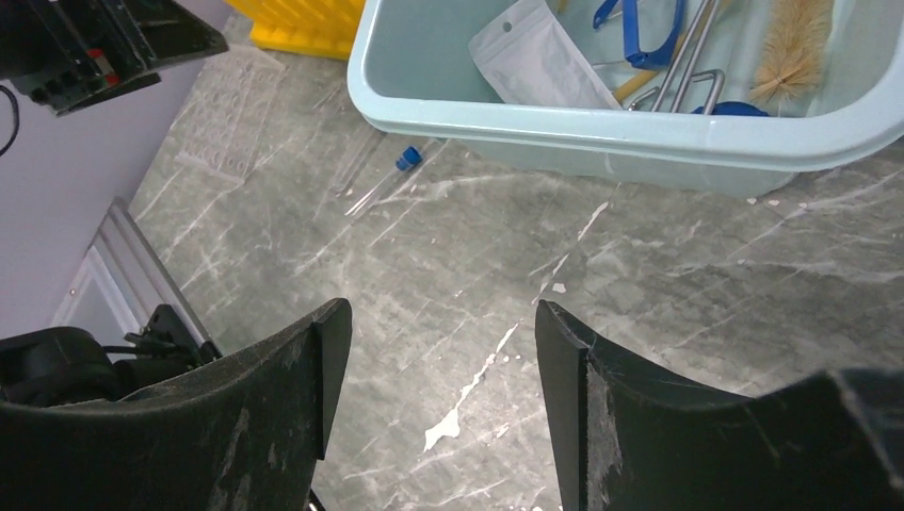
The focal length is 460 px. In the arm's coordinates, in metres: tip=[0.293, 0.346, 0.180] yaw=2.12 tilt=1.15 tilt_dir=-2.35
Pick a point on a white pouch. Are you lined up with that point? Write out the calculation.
White pouch: pixel (535, 68)
Going straight down, the gripper lands at: (576, 333)
Offset right in the image ≈ -0.004 m
Offset up in the image ≈ 0.163 m
Image right, in the arm's axes = (cos(yaw), sin(yaw)) = (cos(2.12), sin(2.12)) = (-0.522, 0.853)
Image up, in the arm's axes = (-sin(yaw), cos(yaw)) = (-0.853, -0.522)
Move = offset right · image right + offset up · image up = -0.004 · (-0.522, 0.853) + 0.163 · (-0.853, -0.522) = (-0.137, -0.088) m
Goal = tip + move = (0.293, 0.346) + (-0.137, -0.088) = (0.156, 0.258) m
Length of the move = √((-0.137)² + (-0.088)²) = 0.163 m
Lined up (within 0.02 m)? 0.163 ≥ 0.02, so no
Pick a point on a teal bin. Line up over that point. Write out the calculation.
Teal bin: pixel (537, 143)
Going straight down, the gripper lands at: (576, 333)
Offset right in the image ≈ 0.025 m, ignoring height (the point only appears left of the landing spot because of the viewpoint)
Offset up in the image ≈ 0.066 m
Image right, in the arm's axes = (cos(yaw), sin(yaw)) = (cos(2.12), sin(2.12)) = (-0.522, 0.853)
Image up, in the arm's axes = (-sin(yaw), cos(yaw)) = (-0.853, -0.522)
Move = offset right · image right + offset up · image up = 0.025 · (-0.522, 0.853) + 0.066 · (-0.853, -0.522) = (-0.069, -0.013) m
Goal = tip + move = (0.293, 0.346) + (-0.069, -0.013) = (0.224, 0.333) m
Length of the move = √((-0.069)² + (-0.013)²) = 0.070 m
Lined up before moving (within 0.02 m)? 0.070 ≥ 0.02, so no
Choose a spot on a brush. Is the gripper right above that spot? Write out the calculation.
Brush: pixel (792, 61)
Going straight down, the gripper lands at: (576, 333)
Offset right in the image ≈ 0.123 m
Offset up in the image ≈ 0.118 m
Image right, in the arm's axes = (cos(yaw), sin(yaw)) = (cos(2.12), sin(2.12)) = (-0.522, 0.853)
Image up, in the arm's axes = (-sin(yaw), cos(yaw)) = (-0.853, -0.522)
Move = offset right · image right + offset up · image up = 0.123 · (-0.522, 0.853) + 0.118 · (-0.853, -0.522) = (-0.165, 0.043) m
Goal = tip + move = (0.293, 0.346) + (-0.165, 0.043) = (0.128, 0.389) m
Length of the move = √((-0.165)² + 0.043²) = 0.171 m
Lined up (within 0.02 m)? 0.171 ≥ 0.02, so no
